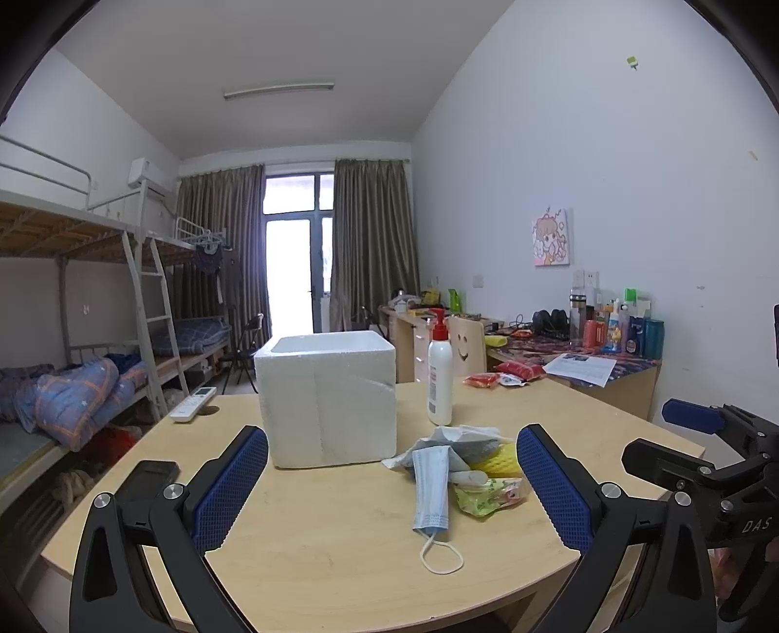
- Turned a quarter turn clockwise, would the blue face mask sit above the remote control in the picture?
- no
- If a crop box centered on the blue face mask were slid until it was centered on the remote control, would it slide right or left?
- left
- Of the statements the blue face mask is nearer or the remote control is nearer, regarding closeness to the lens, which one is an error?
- the remote control is nearer
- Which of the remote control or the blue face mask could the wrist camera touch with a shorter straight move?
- the blue face mask
